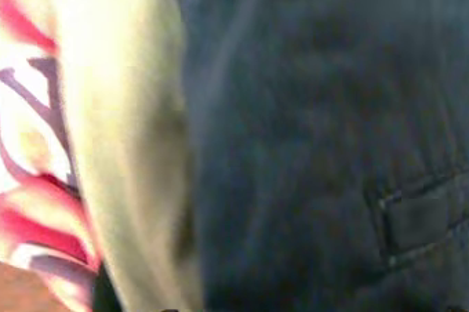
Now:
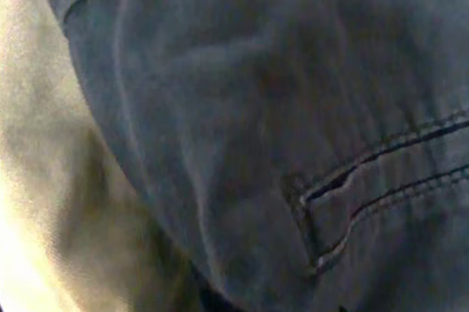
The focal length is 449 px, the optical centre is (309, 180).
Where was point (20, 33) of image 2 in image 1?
[149, 51]
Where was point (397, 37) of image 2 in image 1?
out of view
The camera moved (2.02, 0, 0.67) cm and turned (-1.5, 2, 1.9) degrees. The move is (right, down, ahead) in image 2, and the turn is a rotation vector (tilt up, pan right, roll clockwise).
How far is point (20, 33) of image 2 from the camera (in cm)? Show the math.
Same point in image 1: (149, 51)
Lens distortion: small
Without the rotation = (149, 51) rotated by (1.5, -2, -1.9) degrees = (125, 42)
Parallax in x = 125 - 20 = 105 px
Pixels from centre = 125 - 309 = -184 px
Depth = (focal length * move right - pixels from centre * move ahead) / parallax = (449 * 2.02 - (-184) * 0.67) / 105 = (906.98 - (-123.28)) / 105 = 1030.26 / 105 = 9.8 cm
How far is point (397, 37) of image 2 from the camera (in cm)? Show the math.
Same point in image 1: out of view, so can't triangulate
Depth by eye ~ 10.5 cm
